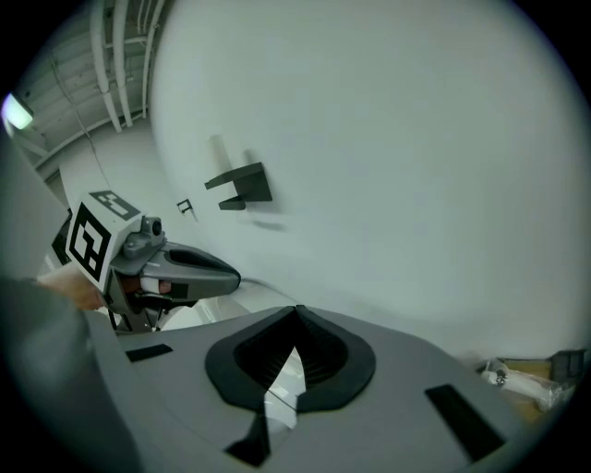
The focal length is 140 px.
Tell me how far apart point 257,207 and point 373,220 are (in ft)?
1.037

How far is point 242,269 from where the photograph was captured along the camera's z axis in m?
0.881

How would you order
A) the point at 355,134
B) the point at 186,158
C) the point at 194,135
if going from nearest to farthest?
1. the point at 355,134
2. the point at 194,135
3. the point at 186,158

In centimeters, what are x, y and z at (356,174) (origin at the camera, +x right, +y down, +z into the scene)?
(9.2, -9.9, 19.2)

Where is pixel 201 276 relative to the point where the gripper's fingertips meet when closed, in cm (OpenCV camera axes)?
(-8.8, -1.5, 1.4)

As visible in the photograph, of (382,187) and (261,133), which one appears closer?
(382,187)

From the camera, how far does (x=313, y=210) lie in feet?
0.918

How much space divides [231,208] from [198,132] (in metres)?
0.416

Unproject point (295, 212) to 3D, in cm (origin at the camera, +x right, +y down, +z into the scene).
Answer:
(-0.2, -5.9, 31.4)

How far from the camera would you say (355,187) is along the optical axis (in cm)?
20.5

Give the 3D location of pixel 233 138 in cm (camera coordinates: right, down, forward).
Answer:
(-17.1, -27.1, 30.8)

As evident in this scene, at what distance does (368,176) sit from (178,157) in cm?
115.4

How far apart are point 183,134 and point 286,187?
2.392 ft

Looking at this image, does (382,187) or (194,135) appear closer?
(382,187)

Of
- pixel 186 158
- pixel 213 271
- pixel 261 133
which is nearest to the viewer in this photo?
pixel 213 271

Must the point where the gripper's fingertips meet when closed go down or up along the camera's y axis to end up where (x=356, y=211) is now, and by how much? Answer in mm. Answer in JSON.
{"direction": "up", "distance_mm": 100}

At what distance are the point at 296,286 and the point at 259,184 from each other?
14.60 inches

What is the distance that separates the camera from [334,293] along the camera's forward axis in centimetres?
38.0

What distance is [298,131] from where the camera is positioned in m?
0.207

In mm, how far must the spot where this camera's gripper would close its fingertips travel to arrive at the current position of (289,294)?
516

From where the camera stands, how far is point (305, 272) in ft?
1.370

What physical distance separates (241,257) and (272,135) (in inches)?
25.76

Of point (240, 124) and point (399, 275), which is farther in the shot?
point (240, 124)

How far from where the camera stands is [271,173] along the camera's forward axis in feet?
0.972

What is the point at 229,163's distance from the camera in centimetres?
28.2

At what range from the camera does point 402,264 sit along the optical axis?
0.703 ft

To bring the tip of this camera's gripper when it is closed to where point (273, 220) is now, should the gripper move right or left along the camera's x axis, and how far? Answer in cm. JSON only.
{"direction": "left", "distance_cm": 5.7}
